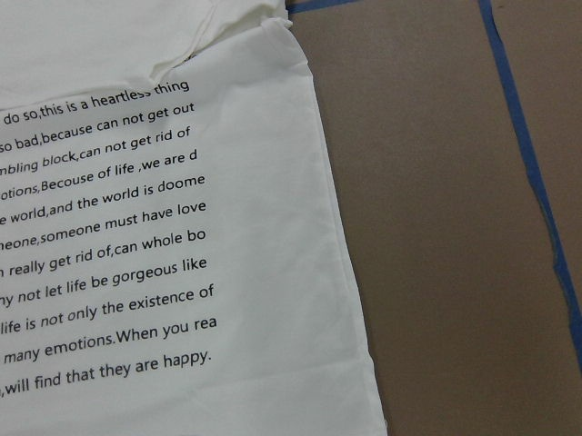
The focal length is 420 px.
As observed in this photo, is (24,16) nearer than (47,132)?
No

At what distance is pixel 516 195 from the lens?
0.31m

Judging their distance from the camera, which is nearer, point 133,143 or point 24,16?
point 133,143

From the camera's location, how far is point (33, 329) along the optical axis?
326 mm

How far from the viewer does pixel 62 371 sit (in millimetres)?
314

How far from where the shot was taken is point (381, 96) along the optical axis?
341 millimetres

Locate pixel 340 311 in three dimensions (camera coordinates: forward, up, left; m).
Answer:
(0.301, -0.068, -0.035)

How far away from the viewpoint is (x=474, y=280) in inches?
11.66

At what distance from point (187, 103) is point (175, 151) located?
44mm

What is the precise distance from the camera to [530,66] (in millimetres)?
332

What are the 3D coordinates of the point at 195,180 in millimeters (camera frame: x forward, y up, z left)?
(341, 30, 78)

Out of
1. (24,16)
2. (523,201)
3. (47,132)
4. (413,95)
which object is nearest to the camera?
(523,201)

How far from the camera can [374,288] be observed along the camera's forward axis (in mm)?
303

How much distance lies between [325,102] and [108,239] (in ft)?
0.68

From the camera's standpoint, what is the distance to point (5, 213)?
0.35 meters

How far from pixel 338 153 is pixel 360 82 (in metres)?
0.07

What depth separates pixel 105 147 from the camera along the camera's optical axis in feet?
1.18

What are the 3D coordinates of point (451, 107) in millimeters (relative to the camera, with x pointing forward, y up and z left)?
(331, 86, -125)

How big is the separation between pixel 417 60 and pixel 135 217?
0.862 feet

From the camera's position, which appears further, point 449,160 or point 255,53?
point 255,53

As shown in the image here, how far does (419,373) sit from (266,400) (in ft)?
0.35

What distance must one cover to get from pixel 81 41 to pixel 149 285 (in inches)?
9.50

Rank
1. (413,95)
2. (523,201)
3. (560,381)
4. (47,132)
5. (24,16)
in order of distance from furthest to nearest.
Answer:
(24,16)
(47,132)
(413,95)
(523,201)
(560,381)
